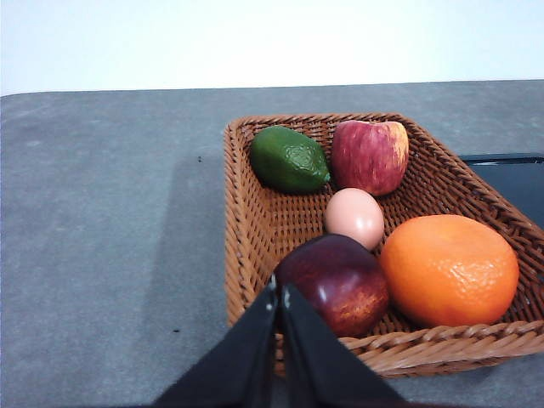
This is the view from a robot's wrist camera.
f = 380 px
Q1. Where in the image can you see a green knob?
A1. not in frame

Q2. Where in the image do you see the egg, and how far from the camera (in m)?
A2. column 354, row 217, 0.281 m

